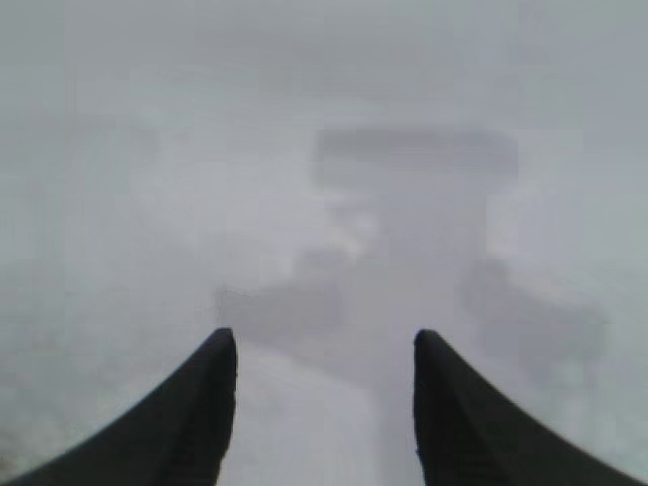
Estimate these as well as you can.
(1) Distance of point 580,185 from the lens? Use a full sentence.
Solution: The camera is separated from point 580,185 by 23.9cm.
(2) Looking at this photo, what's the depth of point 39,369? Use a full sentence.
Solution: Point 39,369 has a depth from the camera of 28.6cm.
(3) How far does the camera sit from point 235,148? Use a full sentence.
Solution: From where the picture was taken, point 235,148 is about 26.8cm away.
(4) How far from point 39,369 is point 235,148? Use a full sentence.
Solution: The Euclidean distance from point 235,148 to point 39,369 measures 16.2cm.
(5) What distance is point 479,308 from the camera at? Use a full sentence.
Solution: Relative to the camera, point 479,308 sits at a depth of 24.6cm.
